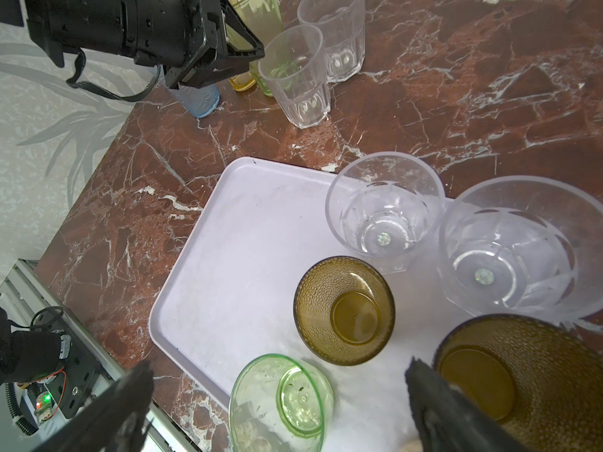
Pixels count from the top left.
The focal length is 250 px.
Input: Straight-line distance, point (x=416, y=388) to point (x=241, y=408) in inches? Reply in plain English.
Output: Somewhere around 6.5 in.
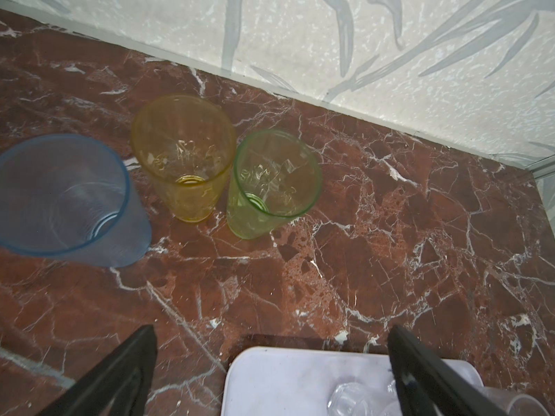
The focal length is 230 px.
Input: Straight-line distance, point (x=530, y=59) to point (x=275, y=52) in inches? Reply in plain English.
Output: Somewhere around 16.5 in.
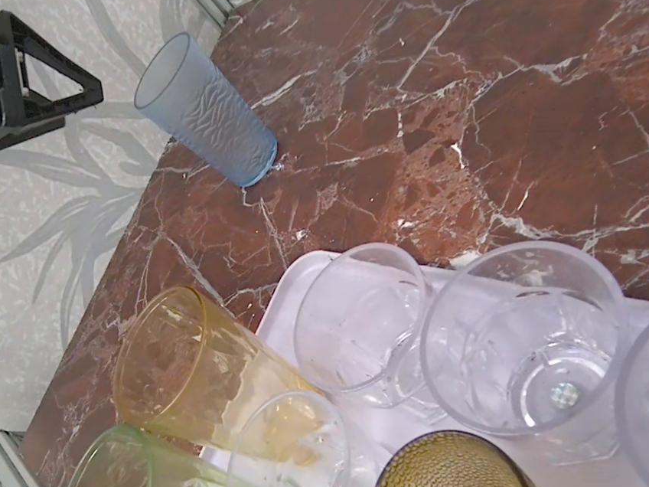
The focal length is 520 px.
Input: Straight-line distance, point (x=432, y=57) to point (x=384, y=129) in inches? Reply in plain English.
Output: Somewhere around 2.9 in.
